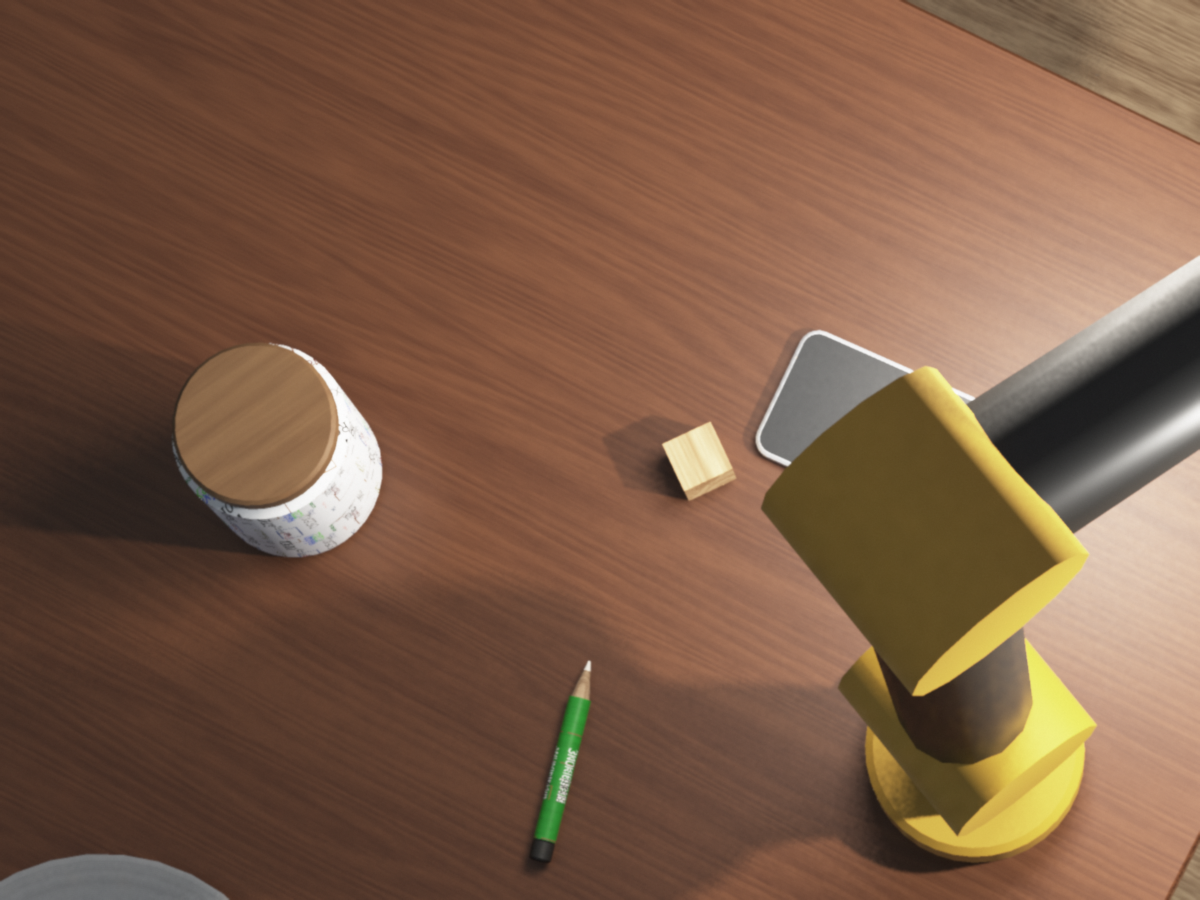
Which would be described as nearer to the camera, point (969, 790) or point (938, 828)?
point (969, 790)

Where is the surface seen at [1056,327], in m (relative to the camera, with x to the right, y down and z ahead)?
(0.237, -0.064, 2.422)

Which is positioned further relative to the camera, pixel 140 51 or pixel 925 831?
pixel 140 51

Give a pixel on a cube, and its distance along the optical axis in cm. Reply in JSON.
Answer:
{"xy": [699, 461], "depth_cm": 240.0}

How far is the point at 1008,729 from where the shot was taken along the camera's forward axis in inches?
83.30

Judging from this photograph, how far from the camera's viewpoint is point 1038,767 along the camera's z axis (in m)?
2.19

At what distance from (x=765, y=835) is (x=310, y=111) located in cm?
45.8

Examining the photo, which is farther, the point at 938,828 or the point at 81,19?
the point at 81,19

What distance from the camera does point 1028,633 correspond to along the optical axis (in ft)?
7.85

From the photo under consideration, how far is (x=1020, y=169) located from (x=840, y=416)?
163 mm

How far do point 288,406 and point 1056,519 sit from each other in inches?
26.48

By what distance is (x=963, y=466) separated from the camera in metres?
1.71

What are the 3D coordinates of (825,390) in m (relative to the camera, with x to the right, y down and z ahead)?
(0.117, -0.031, 2.420)

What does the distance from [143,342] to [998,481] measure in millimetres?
853

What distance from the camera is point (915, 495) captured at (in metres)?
1.70

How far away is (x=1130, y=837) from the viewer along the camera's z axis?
7.766 ft

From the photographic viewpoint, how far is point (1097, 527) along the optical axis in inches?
94.48

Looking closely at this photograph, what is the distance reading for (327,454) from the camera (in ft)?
7.58
